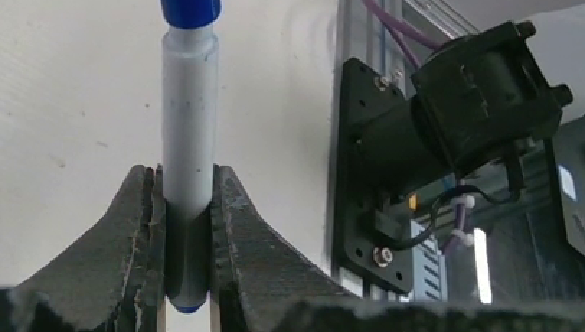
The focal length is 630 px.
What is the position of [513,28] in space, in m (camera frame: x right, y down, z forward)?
(0.136, -0.087, 0.408)

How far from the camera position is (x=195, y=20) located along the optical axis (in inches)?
3.60

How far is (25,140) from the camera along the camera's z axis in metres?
0.310

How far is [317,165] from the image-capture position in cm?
47.0

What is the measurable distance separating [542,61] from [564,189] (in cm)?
33.2

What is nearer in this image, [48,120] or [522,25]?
[48,120]

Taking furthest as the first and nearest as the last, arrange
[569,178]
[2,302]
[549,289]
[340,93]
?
[569,178], [549,289], [340,93], [2,302]

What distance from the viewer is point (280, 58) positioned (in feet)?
1.615

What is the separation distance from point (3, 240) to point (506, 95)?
30.3 cm

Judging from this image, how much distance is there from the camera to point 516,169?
43.8 cm

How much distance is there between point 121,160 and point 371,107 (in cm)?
25.1

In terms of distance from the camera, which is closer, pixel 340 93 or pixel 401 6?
pixel 340 93

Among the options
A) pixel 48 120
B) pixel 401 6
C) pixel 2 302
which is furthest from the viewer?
pixel 401 6

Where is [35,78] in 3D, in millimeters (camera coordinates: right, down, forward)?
(-143, -48, 328)

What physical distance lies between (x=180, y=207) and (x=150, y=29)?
31.6cm

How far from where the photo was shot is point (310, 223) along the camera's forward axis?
0.438 metres

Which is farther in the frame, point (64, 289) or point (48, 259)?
point (48, 259)

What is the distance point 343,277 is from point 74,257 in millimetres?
365

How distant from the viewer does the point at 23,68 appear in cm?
32.5

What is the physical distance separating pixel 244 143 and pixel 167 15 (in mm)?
334

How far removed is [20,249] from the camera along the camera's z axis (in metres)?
0.287

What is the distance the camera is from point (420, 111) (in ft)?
1.503

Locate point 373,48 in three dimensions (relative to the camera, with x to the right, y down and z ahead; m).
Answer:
(0.075, -0.111, 0.600)
